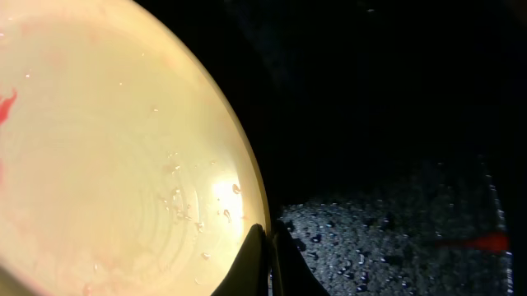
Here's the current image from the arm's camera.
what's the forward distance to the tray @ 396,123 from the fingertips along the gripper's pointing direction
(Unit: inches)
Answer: 0.6
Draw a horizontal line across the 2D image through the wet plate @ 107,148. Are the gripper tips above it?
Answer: No
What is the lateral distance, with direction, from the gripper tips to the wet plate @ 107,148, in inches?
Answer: left 3.0
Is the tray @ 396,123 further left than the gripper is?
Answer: No
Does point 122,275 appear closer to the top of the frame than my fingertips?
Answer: No
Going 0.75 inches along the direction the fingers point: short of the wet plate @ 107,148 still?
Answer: Yes
